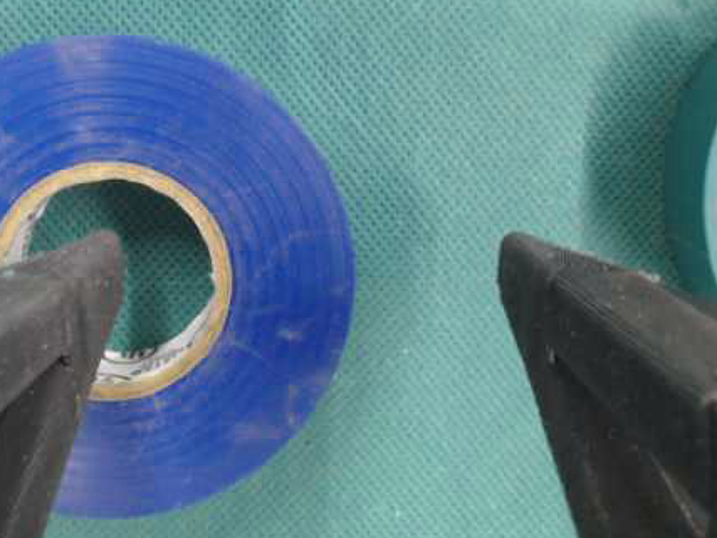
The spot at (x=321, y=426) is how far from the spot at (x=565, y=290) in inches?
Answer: 2.5 inches
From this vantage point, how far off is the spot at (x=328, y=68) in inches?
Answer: 7.0 inches
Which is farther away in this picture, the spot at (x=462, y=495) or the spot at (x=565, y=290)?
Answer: the spot at (x=462, y=495)
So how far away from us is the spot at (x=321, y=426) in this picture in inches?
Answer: 7.4 inches
